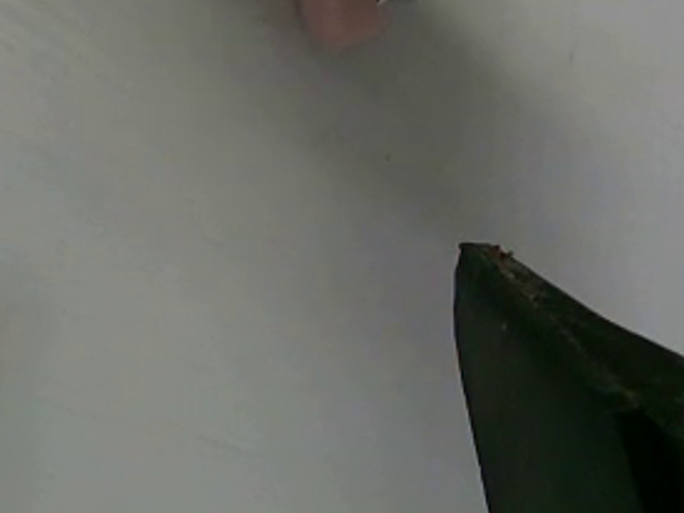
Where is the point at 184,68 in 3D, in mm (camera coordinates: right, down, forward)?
(-49, -59, 297)

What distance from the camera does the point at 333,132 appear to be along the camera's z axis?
1.124ft

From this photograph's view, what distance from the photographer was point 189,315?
1.058 feet

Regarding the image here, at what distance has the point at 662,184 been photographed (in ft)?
1.592

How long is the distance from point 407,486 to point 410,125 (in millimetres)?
151

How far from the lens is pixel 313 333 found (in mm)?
360

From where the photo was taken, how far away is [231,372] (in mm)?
340

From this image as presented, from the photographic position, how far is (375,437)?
396mm

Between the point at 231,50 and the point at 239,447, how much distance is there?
5.52 inches

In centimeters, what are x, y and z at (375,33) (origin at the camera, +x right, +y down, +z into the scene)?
(1.2, -7.9, 34.3)

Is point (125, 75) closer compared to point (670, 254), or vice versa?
point (125, 75)

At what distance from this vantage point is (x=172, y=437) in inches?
13.02

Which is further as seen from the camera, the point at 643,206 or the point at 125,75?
the point at 643,206

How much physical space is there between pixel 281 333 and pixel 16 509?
0.349 ft

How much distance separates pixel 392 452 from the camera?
40.5 cm

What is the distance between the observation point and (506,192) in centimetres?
41.1

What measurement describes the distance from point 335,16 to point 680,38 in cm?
22.9

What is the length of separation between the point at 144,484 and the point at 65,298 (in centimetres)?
7.5

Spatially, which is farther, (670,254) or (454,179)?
(670,254)

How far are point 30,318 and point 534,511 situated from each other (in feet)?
0.674

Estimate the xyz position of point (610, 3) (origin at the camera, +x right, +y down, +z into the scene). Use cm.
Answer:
(11.6, -11.0, 42.6)

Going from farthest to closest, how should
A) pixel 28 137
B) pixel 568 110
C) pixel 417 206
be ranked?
pixel 568 110, pixel 417 206, pixel 28 137

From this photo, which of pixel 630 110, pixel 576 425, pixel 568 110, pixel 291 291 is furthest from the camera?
pixel 630 110
